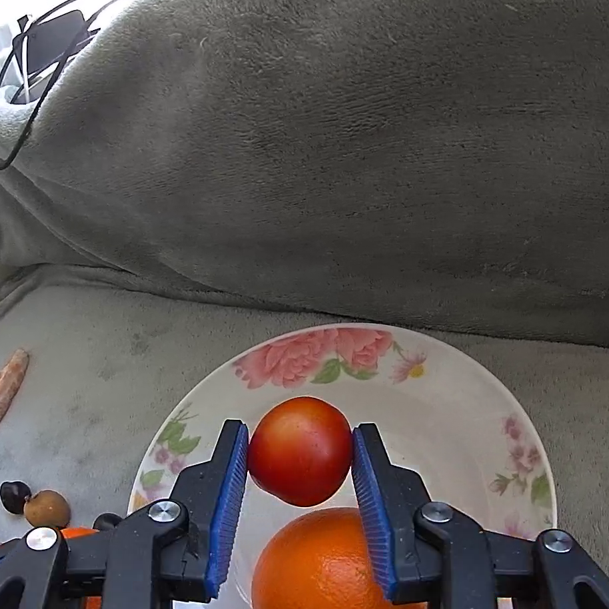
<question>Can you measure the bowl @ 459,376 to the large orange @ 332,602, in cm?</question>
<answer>10.6 cm</answer>
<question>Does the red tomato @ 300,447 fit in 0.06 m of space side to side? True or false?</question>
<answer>true</answer>
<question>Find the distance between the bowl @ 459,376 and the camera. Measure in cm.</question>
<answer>16.4 cm</answer>
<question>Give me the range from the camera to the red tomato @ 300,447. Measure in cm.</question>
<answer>11.1 cm</answer>
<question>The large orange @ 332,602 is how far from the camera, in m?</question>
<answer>0.095 m</answer>
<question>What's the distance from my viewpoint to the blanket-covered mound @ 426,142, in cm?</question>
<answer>13.0 cm</answer>
